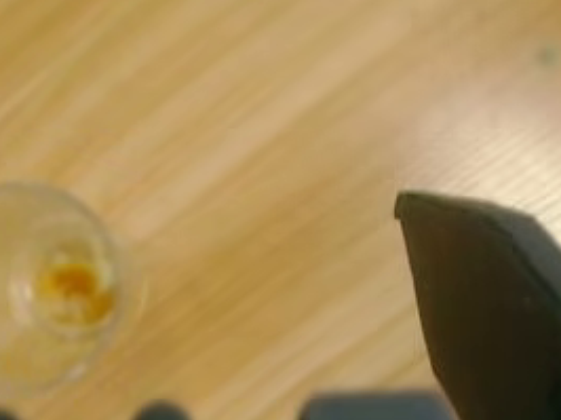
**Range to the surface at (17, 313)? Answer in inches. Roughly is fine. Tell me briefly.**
From the lens, the surface at (17, 313) is about 11 in away.

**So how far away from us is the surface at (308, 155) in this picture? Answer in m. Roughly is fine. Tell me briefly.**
Measured from the camera, the surface at (308, 155) is 0.29 m away.

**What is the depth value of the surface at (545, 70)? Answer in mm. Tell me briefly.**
The surface at (545, 70) is at a depth of 300 mm.

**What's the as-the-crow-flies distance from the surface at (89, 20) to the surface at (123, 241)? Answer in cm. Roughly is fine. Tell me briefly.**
A string stretched from the surface at (89, 20) to the surface at (123, 241) would measure 10 cm.

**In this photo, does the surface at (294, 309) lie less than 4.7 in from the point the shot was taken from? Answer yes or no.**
no

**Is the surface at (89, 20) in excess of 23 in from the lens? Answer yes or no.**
no

